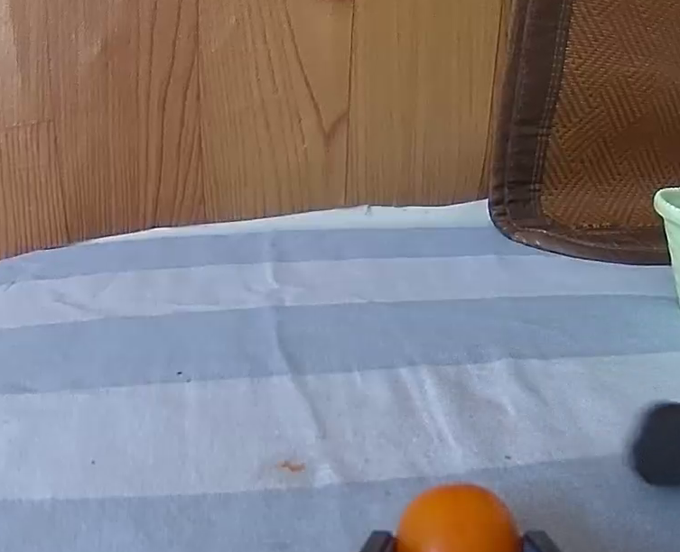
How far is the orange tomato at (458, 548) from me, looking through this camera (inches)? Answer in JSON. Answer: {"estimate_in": 5.1}
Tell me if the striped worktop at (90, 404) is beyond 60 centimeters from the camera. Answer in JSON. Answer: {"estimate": false}
